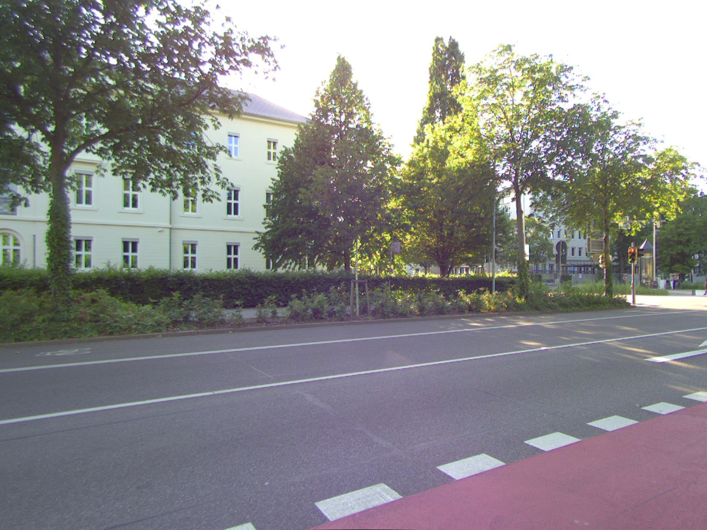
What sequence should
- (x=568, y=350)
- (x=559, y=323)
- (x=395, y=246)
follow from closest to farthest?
(x=568, y=350) < (x=559, y=323) < (x=395, y=246)

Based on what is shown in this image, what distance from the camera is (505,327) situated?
1172 centimetres

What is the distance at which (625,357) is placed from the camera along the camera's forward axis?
7.39 metres

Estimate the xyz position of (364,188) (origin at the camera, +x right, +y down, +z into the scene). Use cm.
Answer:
(41, -268, 1587)

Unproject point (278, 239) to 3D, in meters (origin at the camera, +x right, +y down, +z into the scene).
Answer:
(-4.12, -1.33, 23.97)

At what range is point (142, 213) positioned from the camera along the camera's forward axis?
98.4ft

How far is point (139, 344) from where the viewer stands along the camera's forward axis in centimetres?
930

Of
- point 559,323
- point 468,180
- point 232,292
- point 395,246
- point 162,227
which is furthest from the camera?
point 162,227

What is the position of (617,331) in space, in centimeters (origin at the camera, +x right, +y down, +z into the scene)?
(650, 158, 1052)

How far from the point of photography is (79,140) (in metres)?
11.1

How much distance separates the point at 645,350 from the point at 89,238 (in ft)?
101

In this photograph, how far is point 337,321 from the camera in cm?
1374

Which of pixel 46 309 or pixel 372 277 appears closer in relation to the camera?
pixel 46 309

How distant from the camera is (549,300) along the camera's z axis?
1937cm

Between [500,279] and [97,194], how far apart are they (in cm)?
2620

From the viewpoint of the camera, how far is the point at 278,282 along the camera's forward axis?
19.4 meters

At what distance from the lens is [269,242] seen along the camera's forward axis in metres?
24.3

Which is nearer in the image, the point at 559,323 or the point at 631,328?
the point at 631,328

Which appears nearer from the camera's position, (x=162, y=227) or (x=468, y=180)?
(x=468, y=180)

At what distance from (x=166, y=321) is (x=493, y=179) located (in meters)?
15.7

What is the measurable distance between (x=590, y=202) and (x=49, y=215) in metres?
23.6

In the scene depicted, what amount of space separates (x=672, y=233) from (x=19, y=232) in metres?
65.1

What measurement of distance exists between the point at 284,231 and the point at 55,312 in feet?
44.8
